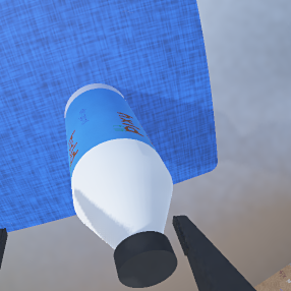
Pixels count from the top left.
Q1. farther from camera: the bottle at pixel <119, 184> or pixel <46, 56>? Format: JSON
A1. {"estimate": "pixel <46, 56>"}

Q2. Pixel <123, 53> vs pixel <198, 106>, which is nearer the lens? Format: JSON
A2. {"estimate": "pixel <123, 53>"}

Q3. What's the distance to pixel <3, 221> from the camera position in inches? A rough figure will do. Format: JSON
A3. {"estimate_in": 13}

